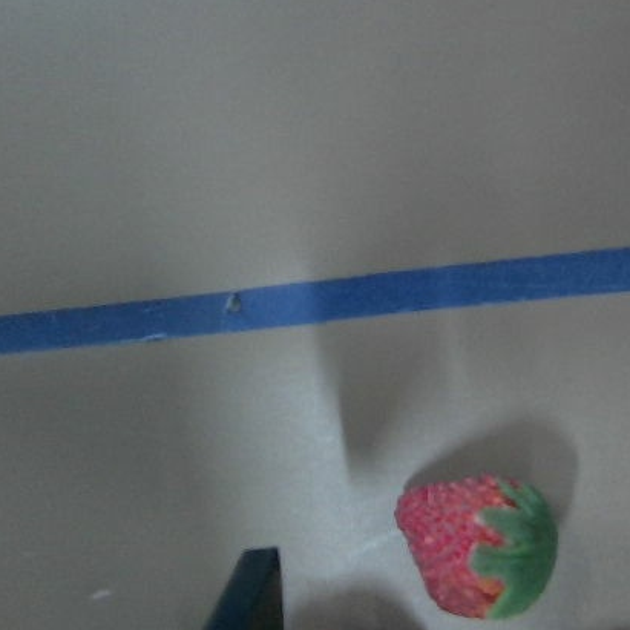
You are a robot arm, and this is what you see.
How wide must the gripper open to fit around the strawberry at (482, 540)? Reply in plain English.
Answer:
3.1 cm, roughly.
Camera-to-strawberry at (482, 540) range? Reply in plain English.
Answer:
Approximately 14.5 cm.
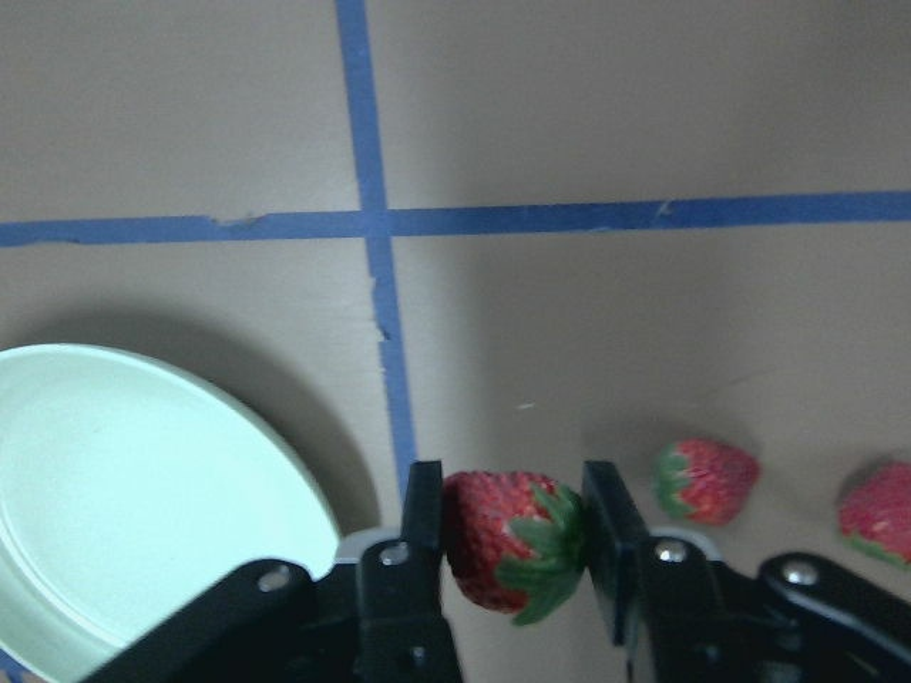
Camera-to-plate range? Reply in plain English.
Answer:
Approximately 28.9 cm.
